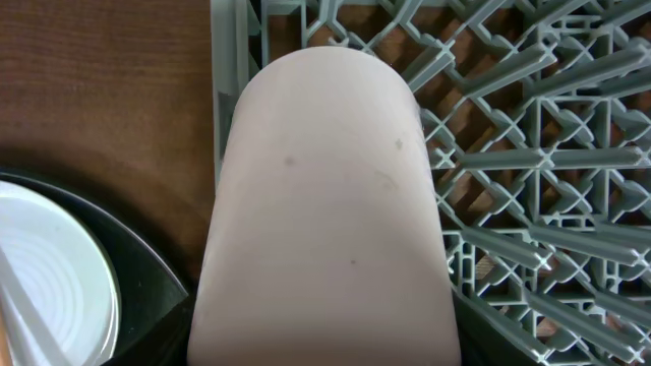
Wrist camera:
Query: What is the distance between the camera and the surface at (538, 186)?
A. 24.6cm
B. 42.1cm
Result: A
Query: From this vantage point, how far off is the pink cup at (326, 203)?
A. 7.6cm
B. 11.0cm
Result: A
Query: Work out how far the surface at (87, 240) is from the camera's viewpoint.
A. 23.5cm
B. 42.5cm
Result: A
Query: How far is the surface at (139, 190) from me, looking through this camera?
A. 12.3cm
B. 24.9cm
C. 8.6cm
D. 17.5cm
Result: B
Query: Which one is more in the foreground, the surface at (317, 179) or the surface at (95, 62)?
A. the surface at (95, 62)
B. the surface at (317, 179)
Result: B
Query: What's the distance to the surface at (464, 20) from the camera position?
A. 38.7cm
B. 24.8cm
C. 60.5cm
Result: B
Query: How far into the scene is the surface at (157, 273), counting from the camera?
A. 39.3cm
B. 102.6cm
C. 63.5cm
D. 24.3cm
Result: D
